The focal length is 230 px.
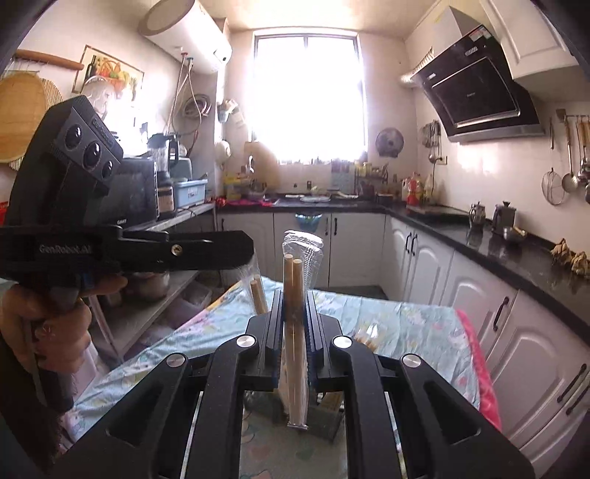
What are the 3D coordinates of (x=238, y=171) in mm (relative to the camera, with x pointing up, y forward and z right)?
(672, 2026, -518)

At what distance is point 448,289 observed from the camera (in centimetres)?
80.4

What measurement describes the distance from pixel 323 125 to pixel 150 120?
1552 millimetres

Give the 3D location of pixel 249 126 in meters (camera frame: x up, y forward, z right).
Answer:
(1.115, 1.948, -0.417)

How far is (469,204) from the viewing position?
1.215m

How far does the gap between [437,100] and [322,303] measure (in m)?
1.584

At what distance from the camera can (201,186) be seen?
1.442 metres

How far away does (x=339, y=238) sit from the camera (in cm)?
163.9

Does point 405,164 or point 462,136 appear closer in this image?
point 462,136

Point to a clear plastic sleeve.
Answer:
(294, 350)

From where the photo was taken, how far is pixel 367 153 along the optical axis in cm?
196.6

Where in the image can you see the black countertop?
(498,254)

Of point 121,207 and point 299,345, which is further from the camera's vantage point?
point 121,207

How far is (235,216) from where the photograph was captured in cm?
161.2

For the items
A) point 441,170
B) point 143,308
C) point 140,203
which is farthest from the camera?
point 441,170

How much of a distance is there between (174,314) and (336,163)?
5.976 feet

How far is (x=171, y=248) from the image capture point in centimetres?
9.4

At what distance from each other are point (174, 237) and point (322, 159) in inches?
83.81

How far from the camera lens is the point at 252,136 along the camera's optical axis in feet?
6.623
